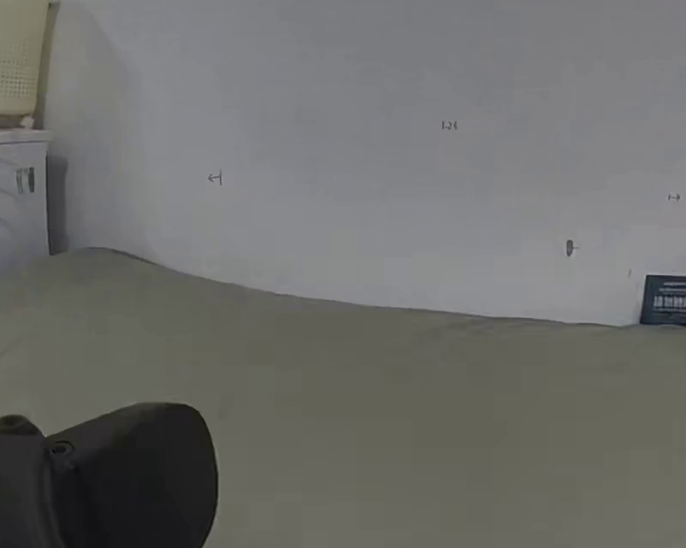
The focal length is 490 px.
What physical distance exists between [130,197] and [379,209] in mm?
793

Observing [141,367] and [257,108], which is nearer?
[141,367]

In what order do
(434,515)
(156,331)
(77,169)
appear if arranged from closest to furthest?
(434,515)
(156,331)
(77,169)

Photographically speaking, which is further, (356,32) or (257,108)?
(257,108)

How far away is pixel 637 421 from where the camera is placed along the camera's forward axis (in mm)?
659

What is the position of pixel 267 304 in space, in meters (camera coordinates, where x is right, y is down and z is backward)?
(-0.185, 0.077, -1.193)

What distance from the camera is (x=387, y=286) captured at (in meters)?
1.283

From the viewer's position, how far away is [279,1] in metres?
1.176

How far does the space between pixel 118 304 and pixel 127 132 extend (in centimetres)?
60.5

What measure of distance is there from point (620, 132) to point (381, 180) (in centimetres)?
62.5

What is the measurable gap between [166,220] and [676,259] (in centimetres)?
144.5

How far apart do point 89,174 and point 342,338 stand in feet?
3.440

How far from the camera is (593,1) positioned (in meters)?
0.954

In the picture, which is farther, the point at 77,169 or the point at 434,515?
the point at 77,169

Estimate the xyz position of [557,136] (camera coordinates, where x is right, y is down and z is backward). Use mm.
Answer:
(519, -333, -1072)

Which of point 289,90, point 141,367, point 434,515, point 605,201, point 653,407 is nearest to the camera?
point 434,515

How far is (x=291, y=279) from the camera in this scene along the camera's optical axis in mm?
1352

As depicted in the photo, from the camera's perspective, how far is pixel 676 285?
107.5 cm

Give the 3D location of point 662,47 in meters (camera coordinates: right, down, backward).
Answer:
(0.785, -0.561, -0.933)

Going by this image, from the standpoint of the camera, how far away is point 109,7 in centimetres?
133.3

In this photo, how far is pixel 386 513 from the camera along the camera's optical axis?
0.535 meters

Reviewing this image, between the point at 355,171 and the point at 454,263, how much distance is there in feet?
1.138

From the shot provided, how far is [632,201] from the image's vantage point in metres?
1.059
